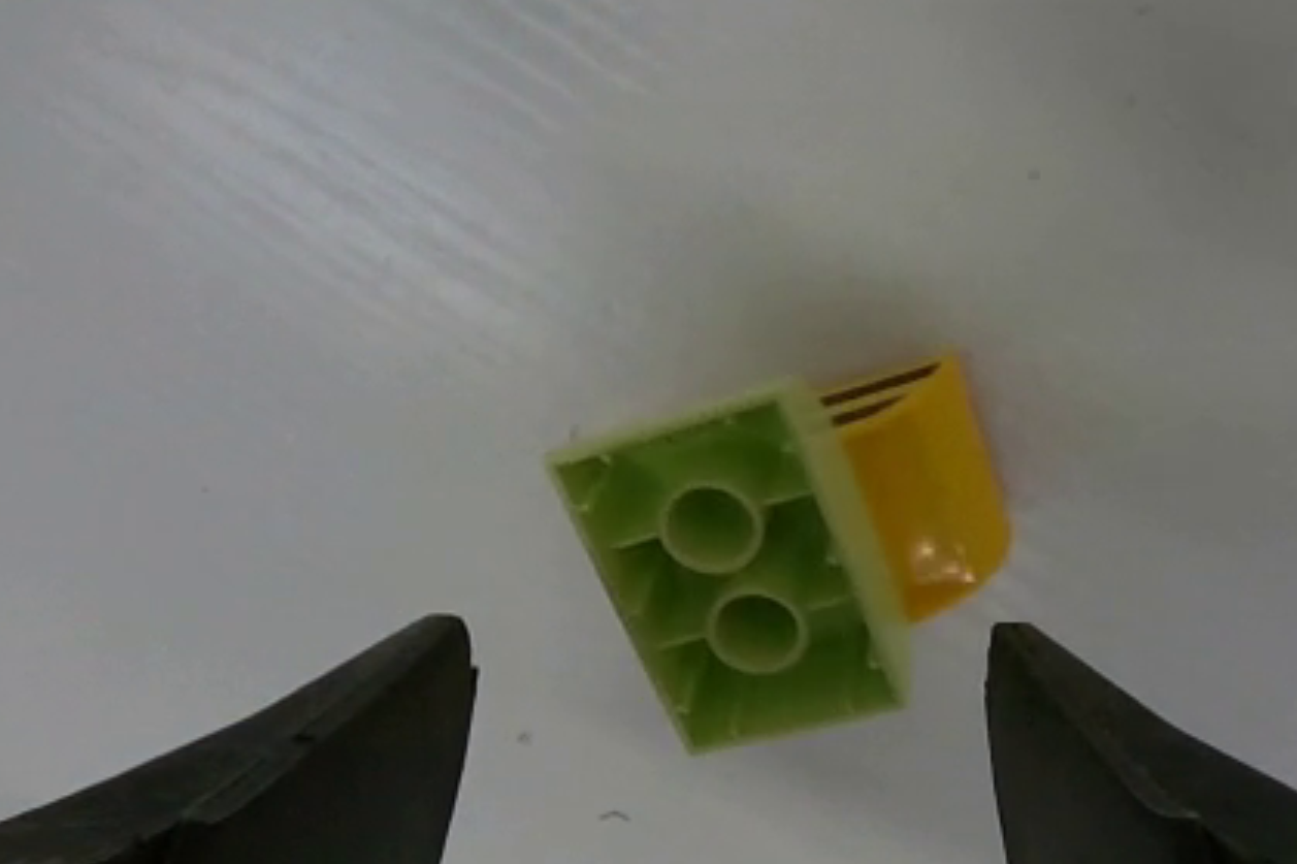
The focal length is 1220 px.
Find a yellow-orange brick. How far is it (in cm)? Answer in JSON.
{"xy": [923, 484], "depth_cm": 16.6}
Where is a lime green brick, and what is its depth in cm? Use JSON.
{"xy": [744, 568], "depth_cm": 15.4}
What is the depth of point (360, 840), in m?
0.109
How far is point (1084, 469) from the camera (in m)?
0.184
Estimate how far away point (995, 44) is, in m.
0.158
